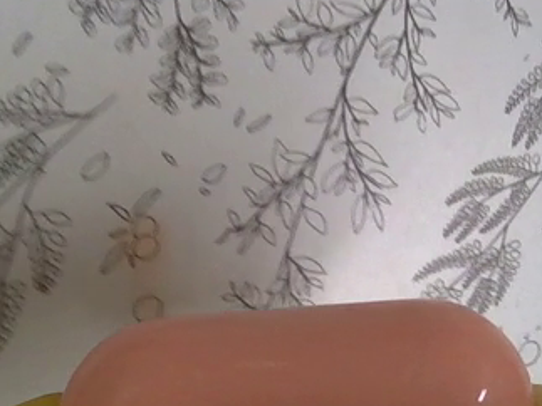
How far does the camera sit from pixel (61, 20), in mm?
127
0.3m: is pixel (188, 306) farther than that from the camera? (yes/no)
No
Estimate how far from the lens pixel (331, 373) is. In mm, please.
74
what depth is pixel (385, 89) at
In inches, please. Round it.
6
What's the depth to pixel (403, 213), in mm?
146
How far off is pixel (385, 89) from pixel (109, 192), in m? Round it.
0.06
